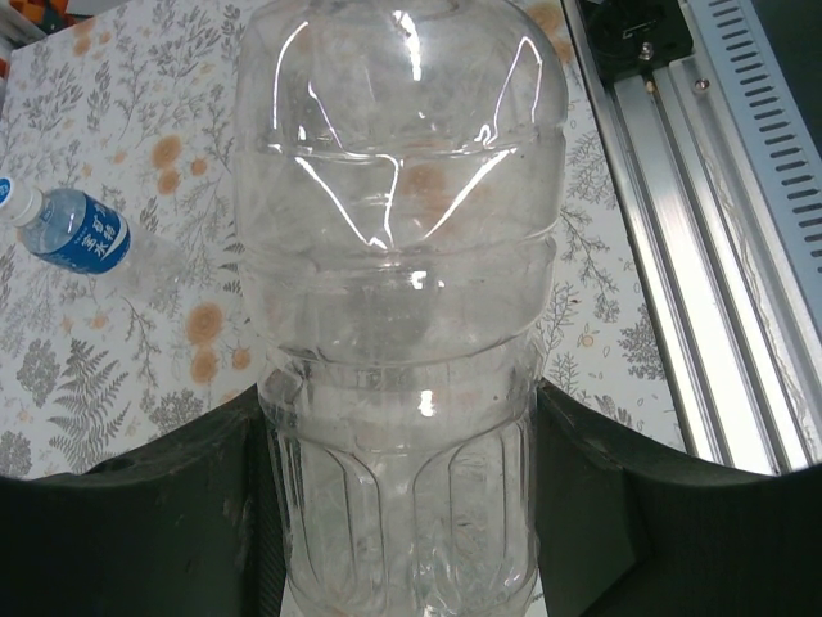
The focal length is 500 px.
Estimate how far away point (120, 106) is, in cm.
59.3
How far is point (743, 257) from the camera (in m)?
0.342
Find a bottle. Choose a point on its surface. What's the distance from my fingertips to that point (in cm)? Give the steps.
Where the fingertips would meet: at (410, 373), depth ≈ 14.9 cm
Bottle: at (67, 228), depth ≈ 38.2 cm
Ahead = object depth - fingertip depth = 38.2 - 14.9 = 23.3 cm
Right of the fingertips ≈ -26.1 cm
Down from the fingertips ≈ -8.1 cm
Straight-line distance = √(ahead² + right² + down²) = √(23.3² + (-26.1)² + (-8.1)²) = 35.9 cm
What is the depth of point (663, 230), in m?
0.363
